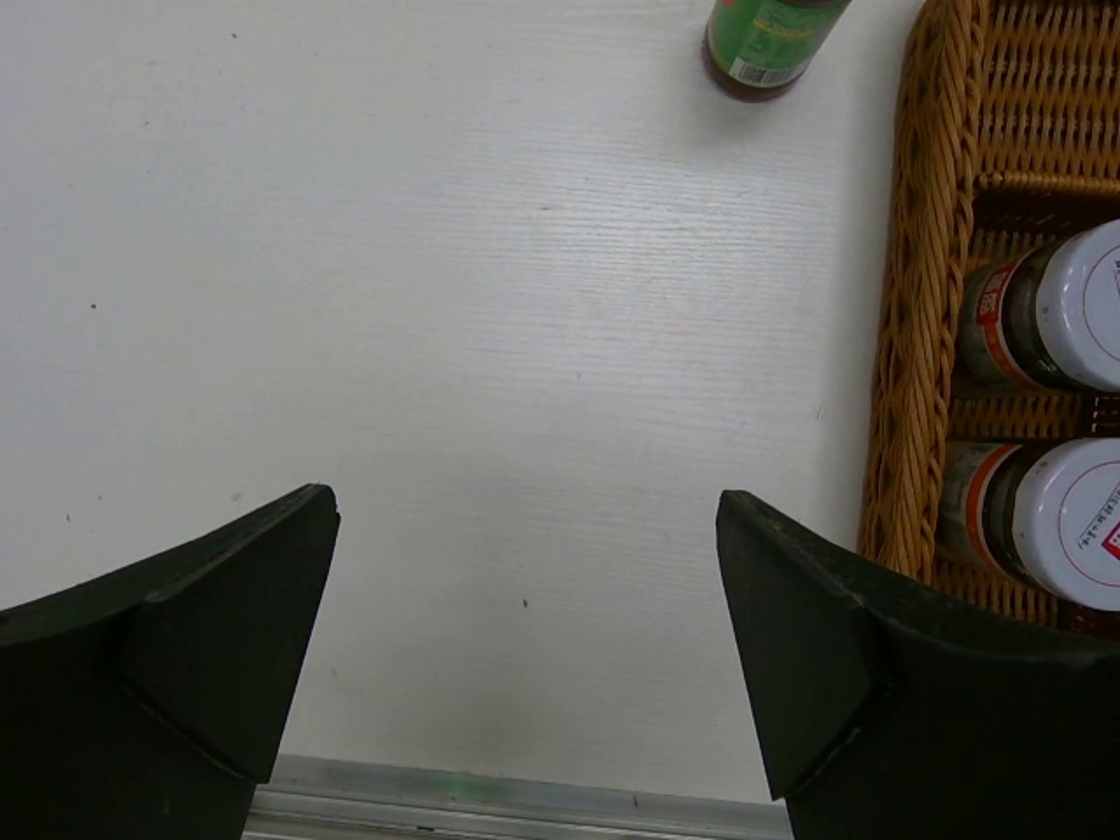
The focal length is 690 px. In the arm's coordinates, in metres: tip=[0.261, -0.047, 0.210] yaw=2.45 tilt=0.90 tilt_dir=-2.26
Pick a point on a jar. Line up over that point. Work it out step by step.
Jar: at (1040, 314)
Where the gripper would land: (541, 467)
Error right in the image ≈ 0.182 m
Error up in the image ≈ 0.059 m
Image right, in the arm's axes = (cos(yaw), sin(yaw)) = (cos(2.45), sin(2.45)) = (-0.770, 0.638)
Image up, in the arm's axes = (-sin(yaw), cos(yaw)) = (-0.638, -0.770)
Move = error right × image right + error up × image up = 0.182 × (-0.770, 0.638) + 0.059 × (-0.638, -0.770) = (-0.178, 0.071) m
New position = tip + move = (0.261, -0.047) + (-0.178, 0.071) = (0.083, 0.024) m
Length of the move = √((-0.178)² + 0.071²) = 0.192 m
Lined up to begin with (within 0.02 m)? 0.192 ≥ 0.02, so no
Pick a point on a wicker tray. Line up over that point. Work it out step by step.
Wicker tray: at (1008, 97)
Where the gripper would land: (541, 467)
Error right in the image ≈ 0.229 m
Error up in the image ≈ 0.180 m
Image right, in the arm's axes = (cos(yaw), sin(yaw)) = (cos(2.45), sin(2.45)) = (-0.770, 0.638)
Image up, in the arm's axes = (-sin(yaw), cos(yaw)) = (-0.638, -0.770)
Move = error right × image right + error up × image up = 0.229 × (-0.770, 0.638) + 0.180 × (-0.638, -0.770) = (-0.291, 0.008) m
New position = tip + move = (0.261, -0.047) + (-0.291, 0.008) = (-0.030, -0.039) m
Length of the move = √((-0.291)² + 0.008²) = 0.291 m
Lined up to begin with (within 0.02 m)? 0.291 ≥ 0.02, so no
